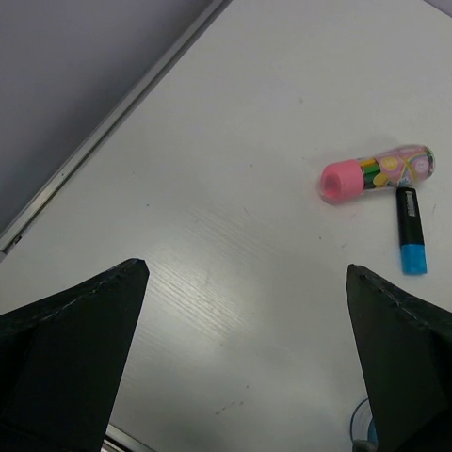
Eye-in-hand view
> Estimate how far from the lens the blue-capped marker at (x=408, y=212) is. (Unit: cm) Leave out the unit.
43.2
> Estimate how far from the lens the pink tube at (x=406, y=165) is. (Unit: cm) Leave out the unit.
41.5
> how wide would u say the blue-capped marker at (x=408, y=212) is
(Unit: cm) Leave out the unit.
2.5
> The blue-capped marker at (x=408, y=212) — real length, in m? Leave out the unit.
0.105
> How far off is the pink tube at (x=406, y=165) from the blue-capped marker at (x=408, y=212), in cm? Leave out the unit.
5.6
